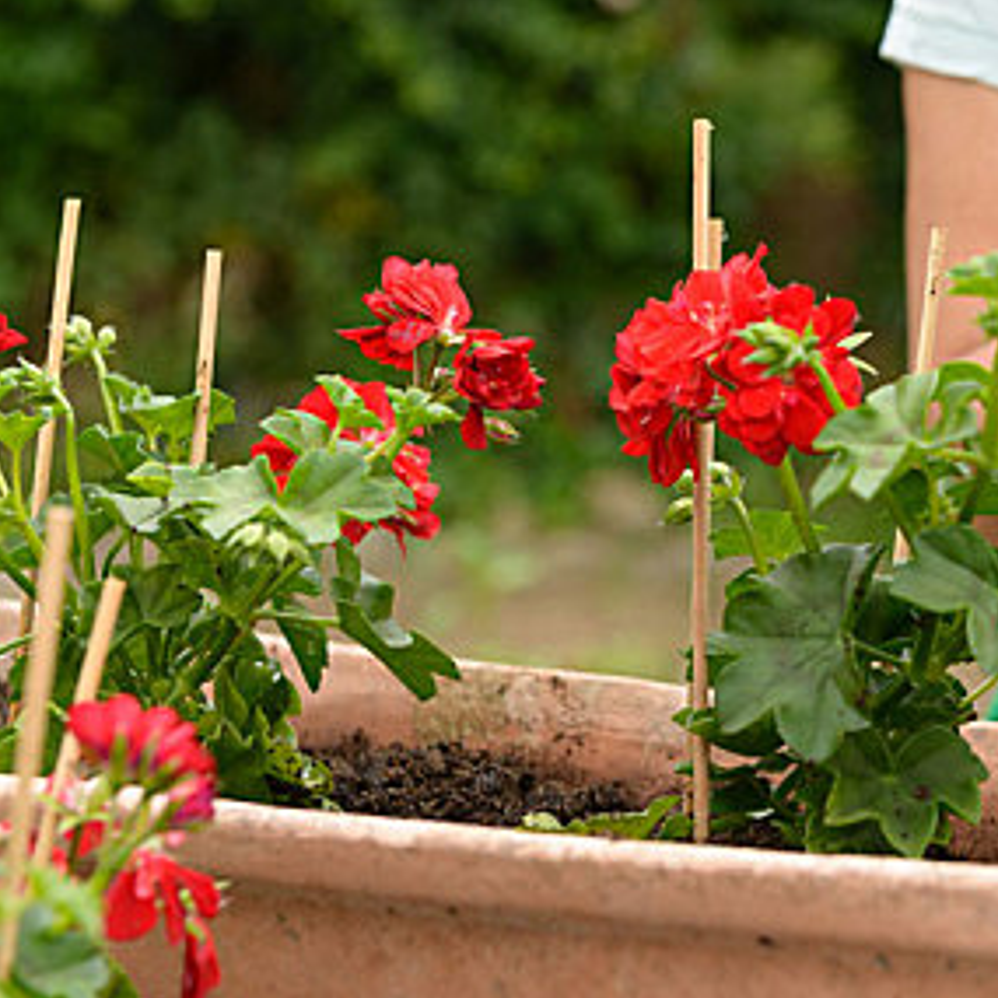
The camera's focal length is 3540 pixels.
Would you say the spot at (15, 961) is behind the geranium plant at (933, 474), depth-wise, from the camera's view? no
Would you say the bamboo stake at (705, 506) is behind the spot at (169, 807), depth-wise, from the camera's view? yes
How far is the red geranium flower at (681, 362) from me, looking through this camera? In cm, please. 121.8 cm
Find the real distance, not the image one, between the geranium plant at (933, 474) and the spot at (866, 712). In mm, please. 93 mm
